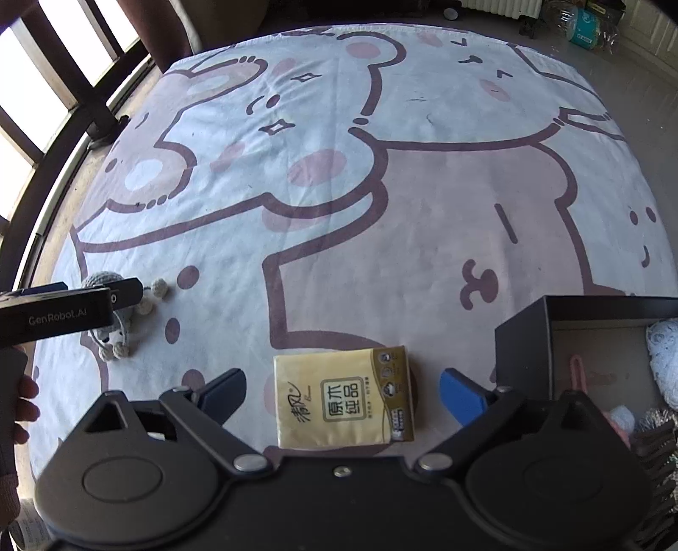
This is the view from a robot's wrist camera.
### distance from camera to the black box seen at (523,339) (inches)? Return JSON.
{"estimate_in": 6}

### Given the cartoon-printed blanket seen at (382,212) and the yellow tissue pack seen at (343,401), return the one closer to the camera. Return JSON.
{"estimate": "yellow tissue pack"}

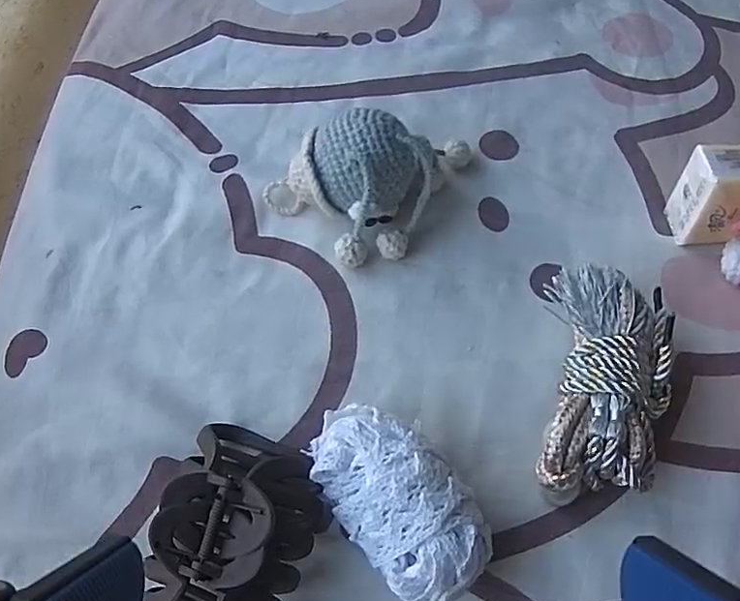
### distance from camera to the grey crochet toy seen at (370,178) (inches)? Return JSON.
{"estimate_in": 13}

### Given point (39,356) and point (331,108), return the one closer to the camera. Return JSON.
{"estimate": "point (39,356)"}

